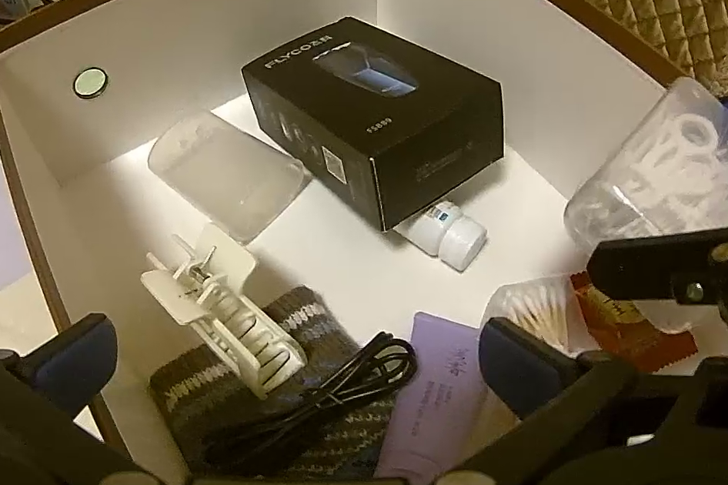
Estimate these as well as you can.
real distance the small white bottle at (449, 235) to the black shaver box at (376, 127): 6.5 cm
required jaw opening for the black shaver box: 8.8 cm
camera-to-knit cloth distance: 22.8 cm
